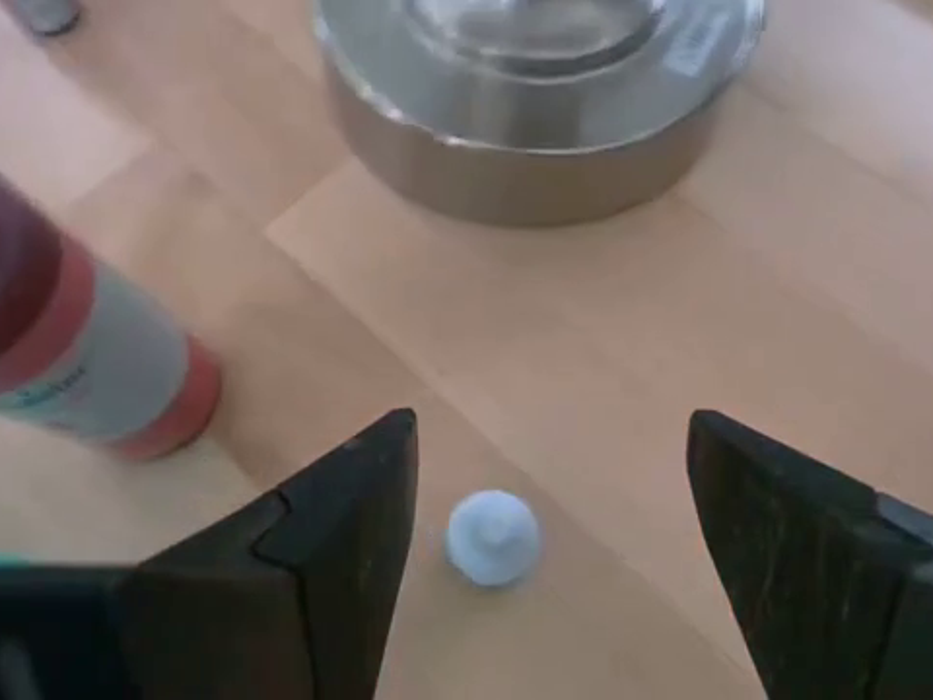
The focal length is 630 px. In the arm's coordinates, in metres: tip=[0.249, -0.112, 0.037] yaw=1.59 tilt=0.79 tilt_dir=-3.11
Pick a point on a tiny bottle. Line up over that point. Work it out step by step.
Tiny bottle: at (18, 329)
Where the gripper would land: (538, 509)
Offset right in the picture ~ -0.084 m
Offset up in the picture ~ 0.014 m
Picture right, in the arm's axes = (cos(yaw), sin(yaw)) = (cos(1.59), sin(1.59)) = (-0.019, 1.000)
Picture up, in the arm's axes = (-sin(yaw), cos(yaw)) = (-1.000, -0.019)
Move = offset right * picture right + offset up * picture up = -0.084 * (-0.019, 1.000) + 0.014 * (-1.000, -0.019) = (-0.012, -0.084) m
New position = tip + move = (0.249, -0.112) + (-0.012, -0.084) = (0.237, -0.196) m
Length of the move = sqrt((-0.012)**2 + (-0.084)**2) = 0.085 m
Lined up before the move (within 0.02 m)? 0.085 >= 0.02, so no
